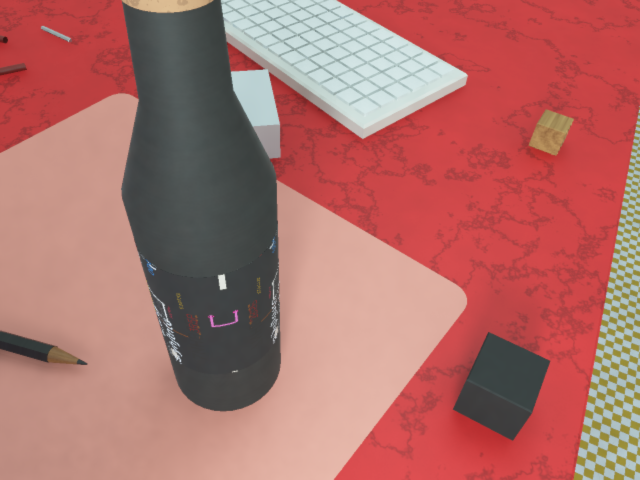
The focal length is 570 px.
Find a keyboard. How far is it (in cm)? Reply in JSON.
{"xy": [339, 60], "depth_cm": 52.4}
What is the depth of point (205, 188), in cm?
19.8
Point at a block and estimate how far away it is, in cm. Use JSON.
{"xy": [502, 386], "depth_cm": 28.7}
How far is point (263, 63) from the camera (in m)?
0.53
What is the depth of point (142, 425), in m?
0.30
